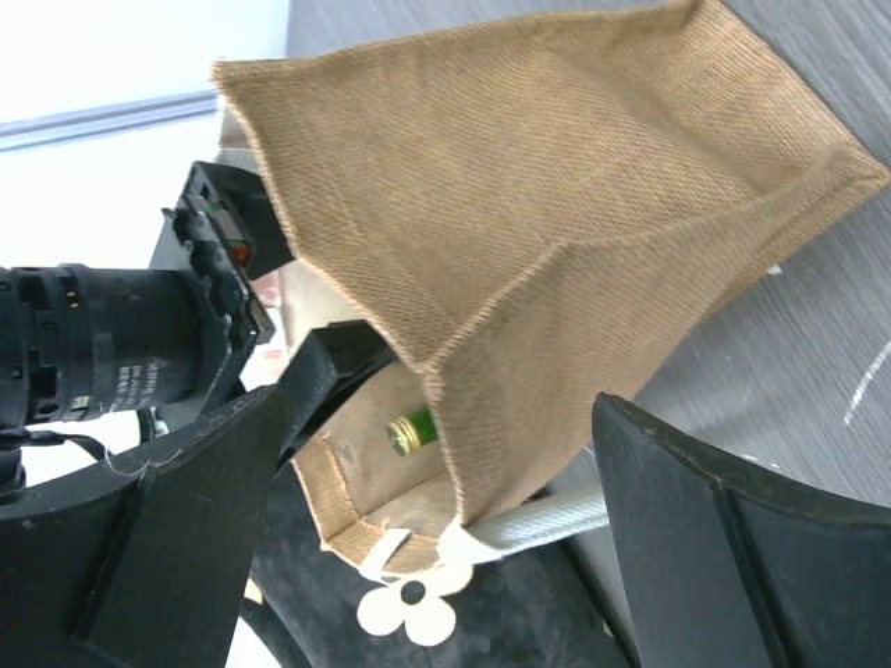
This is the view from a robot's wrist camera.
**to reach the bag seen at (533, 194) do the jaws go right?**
Yes.

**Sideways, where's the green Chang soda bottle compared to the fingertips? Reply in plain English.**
2.4 centimetres left to line up with the green Chang soda bottle.

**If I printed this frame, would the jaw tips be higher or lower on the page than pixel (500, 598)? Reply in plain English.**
The jaw tips are higher in the frame.

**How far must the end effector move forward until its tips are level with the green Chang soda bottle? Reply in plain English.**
About 11.9 centimetres along the axis.

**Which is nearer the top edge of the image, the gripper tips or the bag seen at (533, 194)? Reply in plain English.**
The bag seen at (533, 194) is closer to the top edge than the gripper tips.

